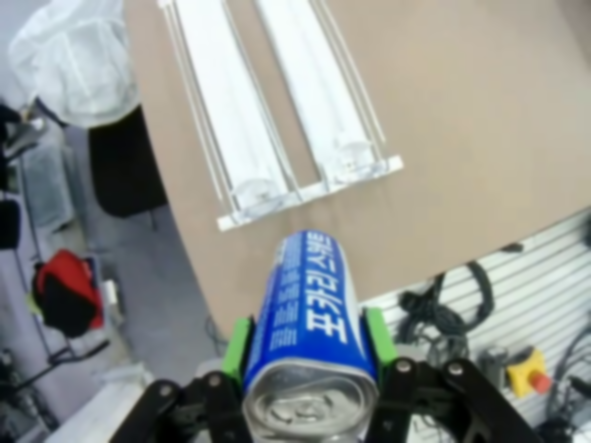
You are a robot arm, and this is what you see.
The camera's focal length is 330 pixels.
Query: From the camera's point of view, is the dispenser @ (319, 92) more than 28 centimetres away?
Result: Yes.
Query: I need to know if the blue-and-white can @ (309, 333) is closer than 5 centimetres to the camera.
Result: No.
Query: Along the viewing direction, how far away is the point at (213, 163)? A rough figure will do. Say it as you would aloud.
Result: Forty-two centimetres.
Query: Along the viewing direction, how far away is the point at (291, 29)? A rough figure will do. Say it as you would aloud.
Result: Thirty-nine centimetres.
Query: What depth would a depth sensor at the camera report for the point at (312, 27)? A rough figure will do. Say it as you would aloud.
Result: Thirty-nine centimetres.
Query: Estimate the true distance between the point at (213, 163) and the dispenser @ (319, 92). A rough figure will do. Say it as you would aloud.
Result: Sixteen centimetres.
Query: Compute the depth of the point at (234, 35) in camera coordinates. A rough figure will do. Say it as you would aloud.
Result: Forty centimetres.
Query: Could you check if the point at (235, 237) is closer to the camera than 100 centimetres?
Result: Yes.
